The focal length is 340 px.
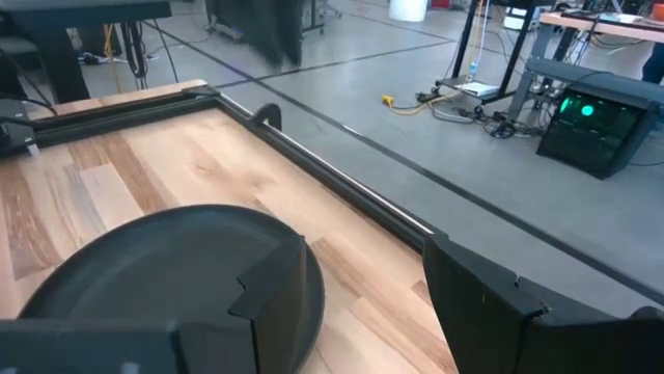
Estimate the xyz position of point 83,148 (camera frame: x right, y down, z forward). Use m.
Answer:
(-0.406, -0.067, 0.542)

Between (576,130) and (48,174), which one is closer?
(48,174)

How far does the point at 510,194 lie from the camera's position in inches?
81.59

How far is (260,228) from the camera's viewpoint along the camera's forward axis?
38.7cm

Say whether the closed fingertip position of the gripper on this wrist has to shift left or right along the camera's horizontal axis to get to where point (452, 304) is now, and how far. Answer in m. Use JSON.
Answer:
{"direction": "right", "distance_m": 0.019}

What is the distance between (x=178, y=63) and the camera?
145.09 inches

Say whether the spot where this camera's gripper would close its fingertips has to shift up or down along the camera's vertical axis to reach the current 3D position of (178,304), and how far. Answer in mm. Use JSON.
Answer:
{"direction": "down", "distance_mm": 91}

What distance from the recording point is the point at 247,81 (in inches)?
133.07

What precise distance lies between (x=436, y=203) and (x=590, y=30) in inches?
62.90

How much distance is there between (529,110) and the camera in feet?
9.967

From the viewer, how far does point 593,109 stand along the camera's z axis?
221.4cm

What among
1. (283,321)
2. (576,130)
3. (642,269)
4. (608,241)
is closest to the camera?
(283,321)

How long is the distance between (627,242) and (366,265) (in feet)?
6.765

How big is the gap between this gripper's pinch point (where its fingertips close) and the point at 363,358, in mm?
226

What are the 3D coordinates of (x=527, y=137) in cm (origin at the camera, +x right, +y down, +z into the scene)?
(158.4, -42.2, 272.9)

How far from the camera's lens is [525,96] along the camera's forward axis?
2.822 metres

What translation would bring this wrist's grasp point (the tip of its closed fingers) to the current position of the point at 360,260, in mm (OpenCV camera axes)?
(21, 62, 277)

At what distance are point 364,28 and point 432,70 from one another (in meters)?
1.838

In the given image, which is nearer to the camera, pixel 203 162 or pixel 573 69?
pixel 203 162

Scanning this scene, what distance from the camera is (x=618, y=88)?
210.0 cm

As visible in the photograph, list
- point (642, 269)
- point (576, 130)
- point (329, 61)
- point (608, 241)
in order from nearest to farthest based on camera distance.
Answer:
point (642, 269), point (608, 241), point (576, 130), point (329, 61)

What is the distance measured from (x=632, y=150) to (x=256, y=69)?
3343 mm

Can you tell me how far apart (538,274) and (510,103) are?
83.63 inches

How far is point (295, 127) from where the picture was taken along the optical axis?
8.621ft

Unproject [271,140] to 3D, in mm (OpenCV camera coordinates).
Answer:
(-107, -84, 586)

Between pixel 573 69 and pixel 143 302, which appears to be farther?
pixel 573 69

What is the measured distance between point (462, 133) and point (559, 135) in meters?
0.671
